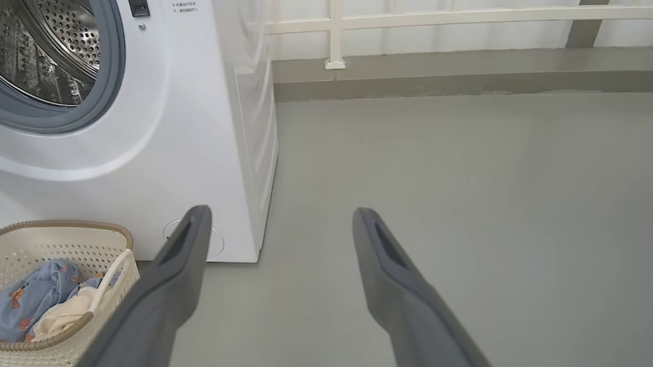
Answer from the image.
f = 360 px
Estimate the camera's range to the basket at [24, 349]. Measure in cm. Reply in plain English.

The range from the camera to the basket at [24, 349] is 38.4cm.

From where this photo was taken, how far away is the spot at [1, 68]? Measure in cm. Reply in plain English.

Relative to the camera, the spot at [1, 68] sits at a depth of 50.6cm.

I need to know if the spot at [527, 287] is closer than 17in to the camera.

no

